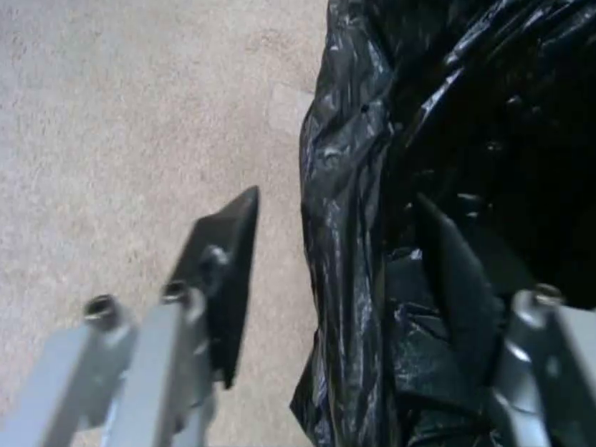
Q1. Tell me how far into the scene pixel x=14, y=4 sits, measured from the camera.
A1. 0.365 m.

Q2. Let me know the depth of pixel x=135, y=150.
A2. 0.328 m.

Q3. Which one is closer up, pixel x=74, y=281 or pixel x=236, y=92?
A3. Pixel x=74, y=281.

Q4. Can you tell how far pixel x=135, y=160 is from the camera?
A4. 0.326 m.

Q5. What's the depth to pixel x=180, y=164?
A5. 0.328 m.

